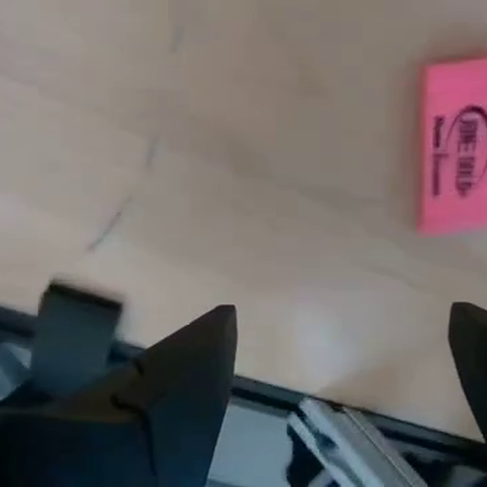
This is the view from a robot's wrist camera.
the pink eraser ahead of fingertips along the gripper's pointing direction (millimetres):
22
the black frame rail up/down offset (gripper frame) (millimetres):
25 down
the pink eraser in-plane TCP correction (millimetres):
34 to the right, then 41 up
the black frame rail sideways distance from gripper (millimetres):
120 to the left
the black frame rail ahead of fingertips along the gripper's pointing direction (millimetres):
42
